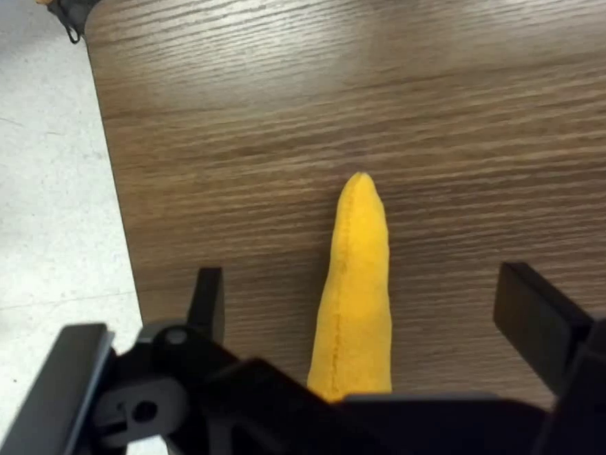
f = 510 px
Question: Hey, which is nearer the camera, the spot at column 65, row 436 or the spot at column 49, row 198?
Answer: the spot at column 65, row 436

Question: Hey, which is nearer the camera, the spot at column 116, row 243 or the spot at column 288, row 278?
Answer: the spot at column 288, row 278

Question: Hey, which is nearer the camera, the spot at column 472, row 149 or the spot at column 14, row 433?
Answer: the spot at column 14, row 433

Question: Depth of the spot at column 49, row 118 from the viewer? Roughly is fine.
Answer: approximately 92 centimeters

Question: How far would I have to move to get from the spot at column 472, row 149 to the spot at column 288, row 278 in a straight line? Roughly is fine.
Answer: approximately 10 centimeters

Question: What's the as-the-crow-flies distance from the spot at column 14, row 433 to the spot at column 116, row 243? Roughly is fine.
Answer: approximately 93 centimeters

Question: How much is the distance from the spot at column 49, row 198 to the spot at column 65, row 436? Roughly is fine.
Answer: approximately 99 centimeters

